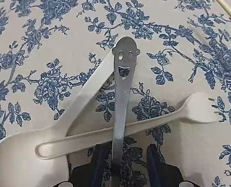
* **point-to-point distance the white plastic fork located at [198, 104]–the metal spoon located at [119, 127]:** 0.061 m
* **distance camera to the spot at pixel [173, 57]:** 0.173 m
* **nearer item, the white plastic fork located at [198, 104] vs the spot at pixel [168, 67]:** The white plastic fork located at [198, 104]
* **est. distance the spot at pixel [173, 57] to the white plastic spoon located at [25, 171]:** 0.154 m
